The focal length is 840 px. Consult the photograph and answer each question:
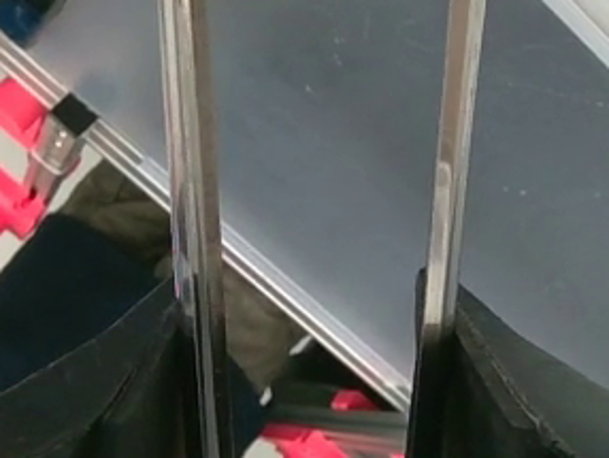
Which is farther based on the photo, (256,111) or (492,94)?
(256,111)

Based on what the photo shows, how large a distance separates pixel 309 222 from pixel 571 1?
305 millimetres

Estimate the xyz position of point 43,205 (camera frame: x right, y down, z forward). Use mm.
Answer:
(-274, -25, 887)

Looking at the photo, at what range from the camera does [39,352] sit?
1044 mm

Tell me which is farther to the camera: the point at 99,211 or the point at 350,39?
the point at 99,211

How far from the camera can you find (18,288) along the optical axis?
1.097 metres

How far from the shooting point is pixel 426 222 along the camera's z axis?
1.554 ft

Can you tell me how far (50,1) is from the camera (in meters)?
0.518

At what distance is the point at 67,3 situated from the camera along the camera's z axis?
1.715 feet

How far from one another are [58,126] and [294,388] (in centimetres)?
54.3

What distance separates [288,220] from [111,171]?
63.5 cm

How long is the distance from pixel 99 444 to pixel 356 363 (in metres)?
0.686

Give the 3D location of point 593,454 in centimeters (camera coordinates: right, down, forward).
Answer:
(2.3, 1.8, 6.6)

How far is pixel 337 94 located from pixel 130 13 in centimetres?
14.7

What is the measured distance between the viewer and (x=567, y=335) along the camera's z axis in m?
0.479

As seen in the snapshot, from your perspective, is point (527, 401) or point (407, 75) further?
point (407, 75)

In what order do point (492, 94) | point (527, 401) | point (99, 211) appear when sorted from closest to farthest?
point (527, 401) < point (492, 94) < point (99, 211)

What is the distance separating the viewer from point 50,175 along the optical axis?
78.5 centimetres

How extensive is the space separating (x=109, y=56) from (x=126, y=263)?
1.945 feet

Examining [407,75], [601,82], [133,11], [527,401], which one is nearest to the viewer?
[527,401]

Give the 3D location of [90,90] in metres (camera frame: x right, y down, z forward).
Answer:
(-0.157, -0.102, 0.615)

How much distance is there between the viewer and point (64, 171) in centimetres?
75.4

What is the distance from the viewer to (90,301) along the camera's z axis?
1077mm
